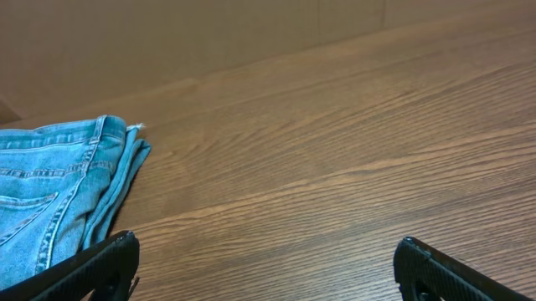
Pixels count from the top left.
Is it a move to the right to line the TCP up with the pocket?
No
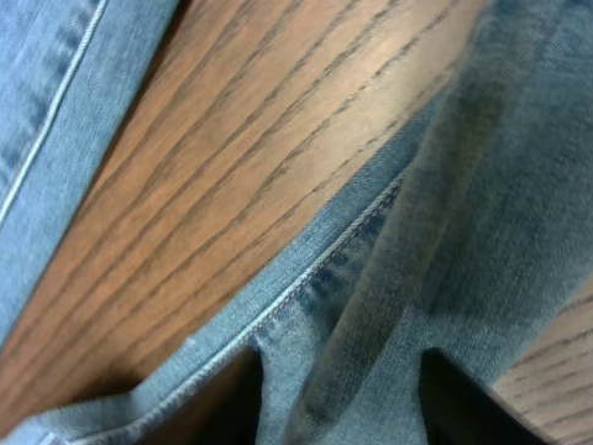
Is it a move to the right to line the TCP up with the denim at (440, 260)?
Yes
